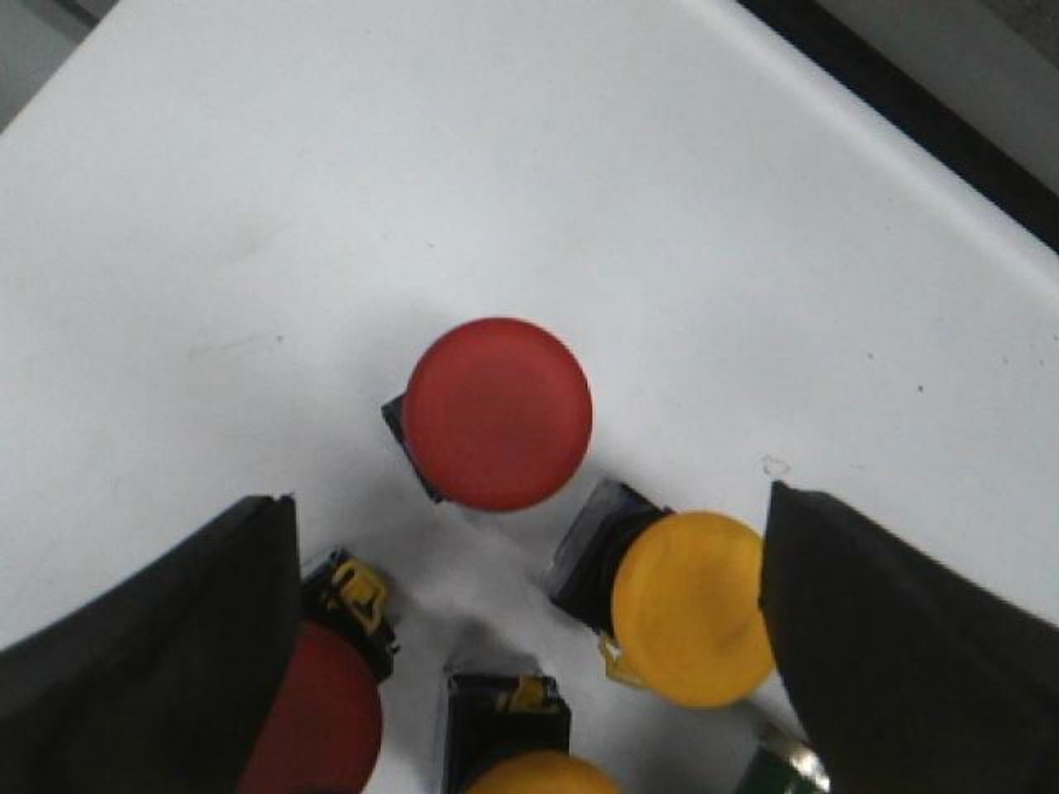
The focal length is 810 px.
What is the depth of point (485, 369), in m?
0.16
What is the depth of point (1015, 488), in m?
0.27
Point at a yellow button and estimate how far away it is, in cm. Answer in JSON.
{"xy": [689, 624], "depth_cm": 16.7}
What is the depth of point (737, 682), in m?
0.17
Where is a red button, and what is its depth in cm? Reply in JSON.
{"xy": [498, 401], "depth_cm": 16.1}
